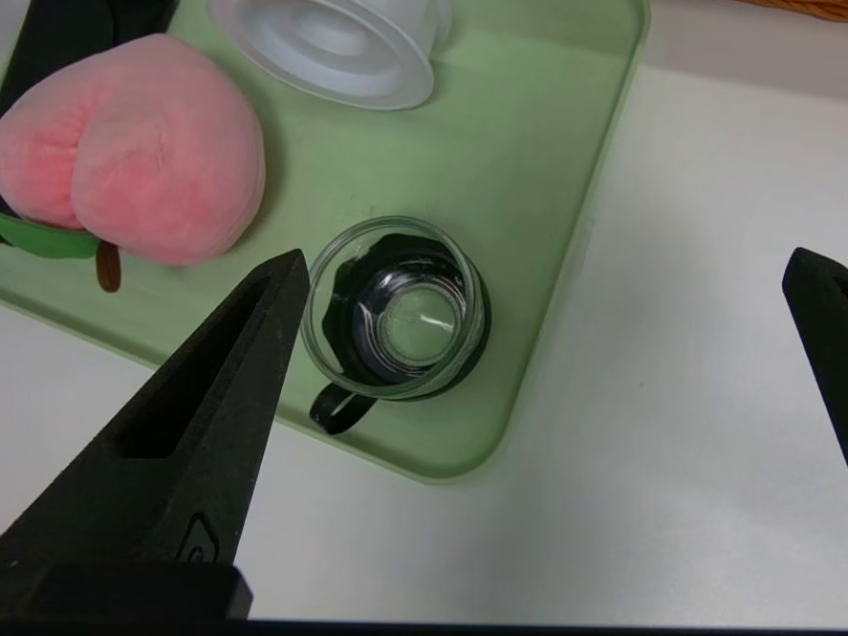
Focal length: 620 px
the location of the pink plush peach near (126,142) relative to the cup near (398,302), in camera left/right, up/down, forward/back: 11 centimetres to the left, 7 centimetres up and 5 centimetres back
compared to the pink plush peach, the green tray near (479,164) is more to the right in this shot.
Since the white container near (335,12) won't move, the green tray near (479,164) must go to the left in the image to meet it.
The vertical direction in the picture that takes the cup to the white container near (335,12) is up.
Considering only the image's vertical axis, the way the green tray near (479,164) lies from the white container near (335,12) is down.
